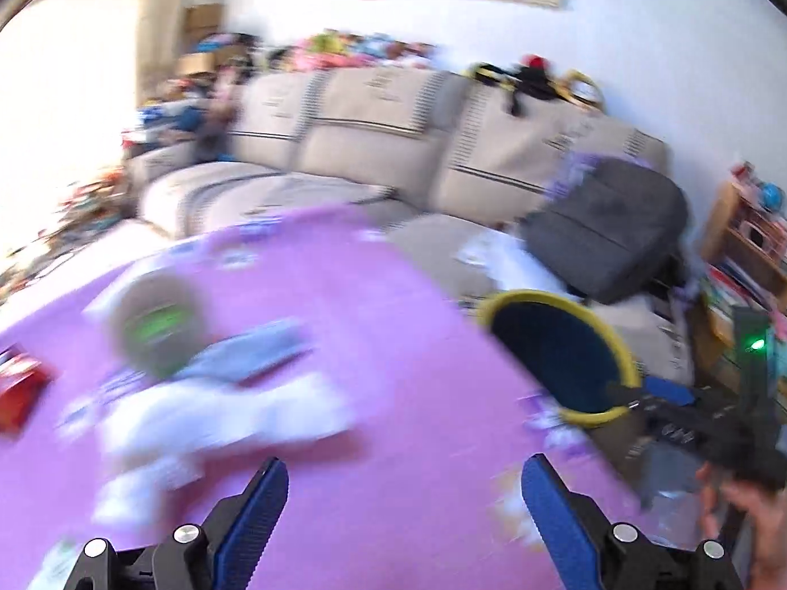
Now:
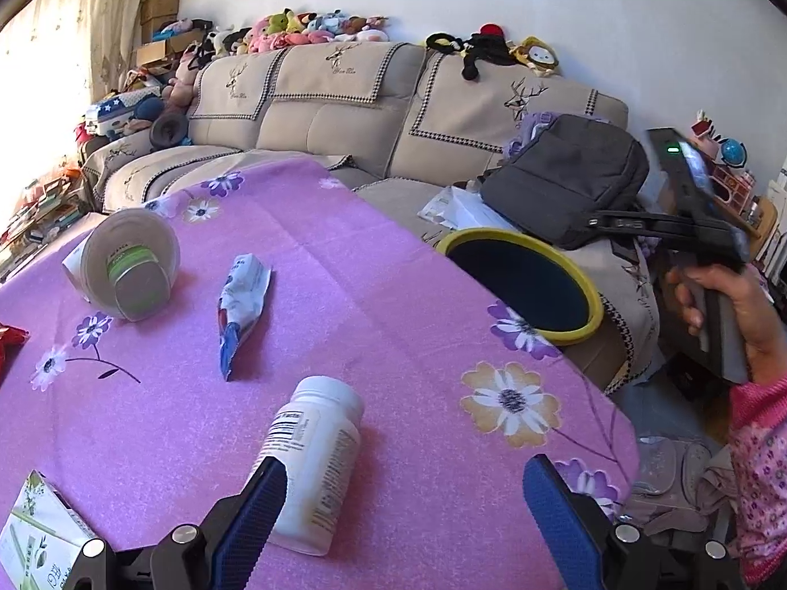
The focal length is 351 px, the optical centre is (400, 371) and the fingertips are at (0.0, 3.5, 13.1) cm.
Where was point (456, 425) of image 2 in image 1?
[479, 528]
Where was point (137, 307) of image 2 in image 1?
[166, 369]
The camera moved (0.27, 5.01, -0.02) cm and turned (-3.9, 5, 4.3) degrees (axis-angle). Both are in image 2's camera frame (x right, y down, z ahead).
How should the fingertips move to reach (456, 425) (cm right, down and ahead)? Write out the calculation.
Same point in image 1: (479, 528)
Lens distortion: too large to triangulate
Estimated depth: about 21.9 cm
Right of the camera = (x - centre x) * depth / focal length = (456 - 400) * 21.9 / 351 = 3.5 cm
Down from the camera = (y - centre y) * depth / focal length = (425 - 371) * 21.9 / 351 = 3.4 cm
Offset = (right, down, depth) - fingertips = (3.5, 3.4, 21.9) - (0.0, 3.5, 13.1) = (3.5, -0.1, 8.8) cm
Between the fingers? no
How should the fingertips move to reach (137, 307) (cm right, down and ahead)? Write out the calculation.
Same point in image 1: (166, 369)
Lens distortion: too large to triangulate
Estimated depth: about 22.5 cm
Right of the camera: about -21.6 cm
Down from the camera: about -5.3 cm
Offset = (right, down, depth) - fingertips = (-21.6, -5.3, 22.5) - (0.0, 3.5, 13.1) = (-21.6, -8.8, 9.4) cm
Between the fingers? no
